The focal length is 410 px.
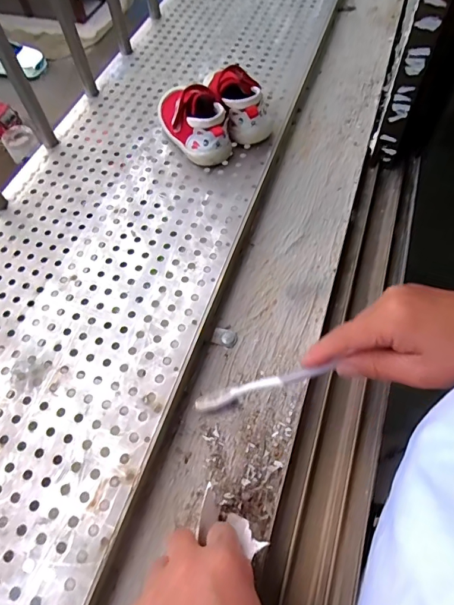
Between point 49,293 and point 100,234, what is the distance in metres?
0.087

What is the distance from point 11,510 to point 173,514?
126mm

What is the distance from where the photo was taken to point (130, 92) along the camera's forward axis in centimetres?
60.5

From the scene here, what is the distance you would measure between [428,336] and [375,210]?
0.244m

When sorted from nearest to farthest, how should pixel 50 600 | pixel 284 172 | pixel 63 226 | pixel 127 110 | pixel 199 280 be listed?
pixel 50 600 < pixel 199 280 < pixel 63 226 < pixel 284 172 < pixel 127 110

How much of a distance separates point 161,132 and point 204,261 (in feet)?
0.742

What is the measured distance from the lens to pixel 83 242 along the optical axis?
458mm

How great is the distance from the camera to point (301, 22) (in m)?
0.680

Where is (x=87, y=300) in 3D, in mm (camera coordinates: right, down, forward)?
(-141, -2, 417)

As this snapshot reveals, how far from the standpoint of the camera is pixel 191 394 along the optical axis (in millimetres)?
384

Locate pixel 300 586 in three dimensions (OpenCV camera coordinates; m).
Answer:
(0.054, 0.208, 0.302)

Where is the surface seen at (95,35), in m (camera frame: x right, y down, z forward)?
(-0.202, -0.410, 0.635)

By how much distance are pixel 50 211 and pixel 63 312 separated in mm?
148

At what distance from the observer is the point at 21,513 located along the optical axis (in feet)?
1.051

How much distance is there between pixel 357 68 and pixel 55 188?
0.493 meters

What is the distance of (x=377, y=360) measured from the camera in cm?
29.2

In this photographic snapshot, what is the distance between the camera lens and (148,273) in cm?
42.6

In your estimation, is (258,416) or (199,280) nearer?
(258,416)

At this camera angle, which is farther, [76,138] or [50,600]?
[76,138]

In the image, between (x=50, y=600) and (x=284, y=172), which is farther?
(x=284, y=172)

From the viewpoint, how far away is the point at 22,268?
44.7cm

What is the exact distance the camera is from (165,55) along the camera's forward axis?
65.4 centimetres

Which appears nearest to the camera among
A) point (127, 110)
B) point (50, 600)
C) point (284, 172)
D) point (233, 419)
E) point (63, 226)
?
point (50, 600)
